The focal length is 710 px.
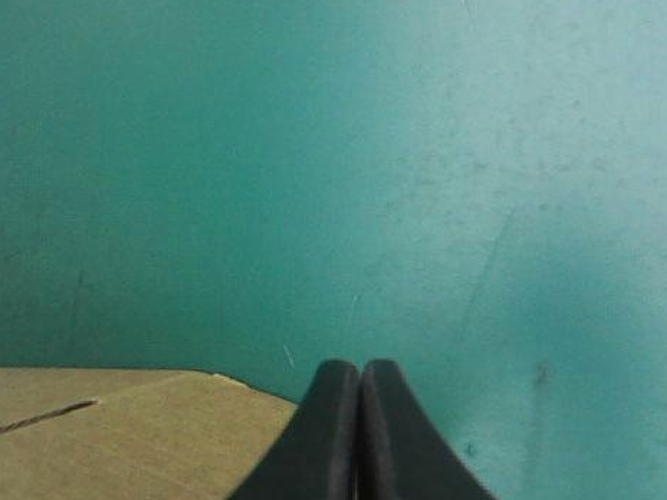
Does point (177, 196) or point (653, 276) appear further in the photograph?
point (177, 196)

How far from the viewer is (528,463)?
25.3 cm

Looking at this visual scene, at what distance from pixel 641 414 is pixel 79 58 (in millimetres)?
266

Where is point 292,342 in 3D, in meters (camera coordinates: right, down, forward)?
(-0.016, 0.037, 0.282)

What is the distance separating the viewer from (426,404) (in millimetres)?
265

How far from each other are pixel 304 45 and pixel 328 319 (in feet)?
0.357

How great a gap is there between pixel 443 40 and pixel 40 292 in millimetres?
204

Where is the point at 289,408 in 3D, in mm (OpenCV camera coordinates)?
(-16, 60, 271)

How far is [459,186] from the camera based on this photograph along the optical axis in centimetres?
26.0

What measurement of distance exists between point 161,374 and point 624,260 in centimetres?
18.3

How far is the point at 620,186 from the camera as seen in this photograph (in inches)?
9.55

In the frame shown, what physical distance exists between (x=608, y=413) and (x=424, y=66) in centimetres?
14.0

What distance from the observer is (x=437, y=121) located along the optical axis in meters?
0.262

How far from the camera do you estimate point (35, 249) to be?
0.321 m

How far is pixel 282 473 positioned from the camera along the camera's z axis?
0.277 ft

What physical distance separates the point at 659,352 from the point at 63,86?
0.263m

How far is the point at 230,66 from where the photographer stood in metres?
0.290

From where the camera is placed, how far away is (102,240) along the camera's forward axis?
0.310 m

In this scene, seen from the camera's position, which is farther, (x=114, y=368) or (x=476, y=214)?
(x=114, y=368)

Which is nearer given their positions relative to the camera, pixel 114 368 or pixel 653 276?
pixel 653 276

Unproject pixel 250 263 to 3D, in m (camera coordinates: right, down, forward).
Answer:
(-0.033, 0.005, 0.288)
